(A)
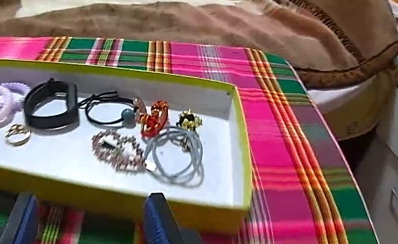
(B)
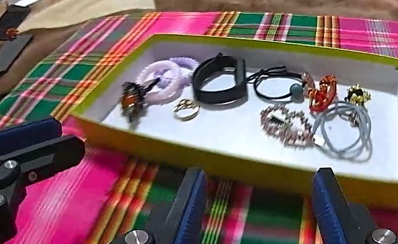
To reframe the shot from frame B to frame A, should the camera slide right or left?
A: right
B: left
A
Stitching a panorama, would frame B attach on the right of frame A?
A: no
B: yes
A
